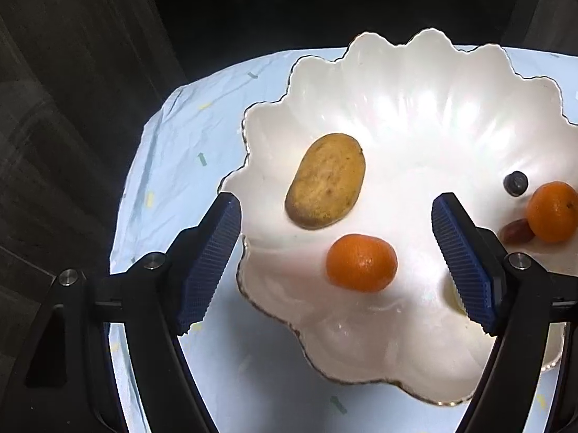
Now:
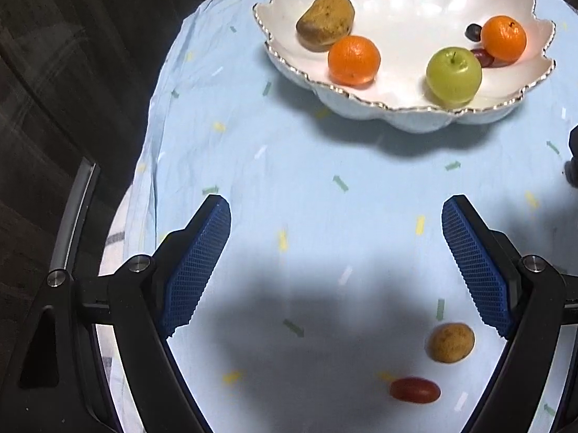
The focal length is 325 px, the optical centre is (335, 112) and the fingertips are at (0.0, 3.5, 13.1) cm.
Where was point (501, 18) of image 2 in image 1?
[557, 187]
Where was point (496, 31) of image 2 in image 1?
[548, 208]
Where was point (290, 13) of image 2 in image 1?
[275, 170]
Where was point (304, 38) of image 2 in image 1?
[296, 223]
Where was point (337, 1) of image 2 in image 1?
[343, 160]
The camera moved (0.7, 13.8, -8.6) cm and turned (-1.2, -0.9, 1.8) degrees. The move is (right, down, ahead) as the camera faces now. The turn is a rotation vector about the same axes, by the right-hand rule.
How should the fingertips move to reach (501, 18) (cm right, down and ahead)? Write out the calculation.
Same point in image 1: (557, 187)
Lens distortion: too large to triangulate
Depth ≈ 26.9 cm
Right of the camera ≈ 15.8 cm
Down from the camera ≈ -9.0 cm
From the fingertips = (right, down, depth) - fingertips = (15.8, -9.0, 26.9) - (0.0, 3.5, 13.1) = (15.8, -12.5, 13.8) cm
Between the fingers? no
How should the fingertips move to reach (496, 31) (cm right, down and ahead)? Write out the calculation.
Same point in image 1: (548, 208)
Lens distortion: too large to triangulate
Depth ≈ 26.7 cm
Right of the camera ≈ 14.9 cm
Down from the camera ≈ -7.5 cm
From the fingertips = (right, down, depth) - fingertips = (14.9, -7.5, 26.7) - (0.0, 3.5, 13.1) = (14.9, -11.0, 13.6) cm
Between the fingers? no
